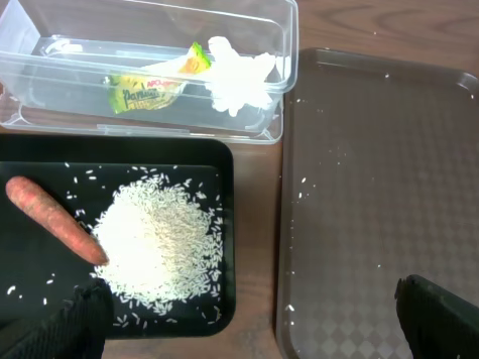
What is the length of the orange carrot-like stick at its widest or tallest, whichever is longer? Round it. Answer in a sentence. The object referred to as the orange carrot-like stick is roughly 12 centimetres long.
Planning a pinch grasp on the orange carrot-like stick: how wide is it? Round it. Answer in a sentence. The real width of the orange carrot-like stick is roughly 2 centimetres.
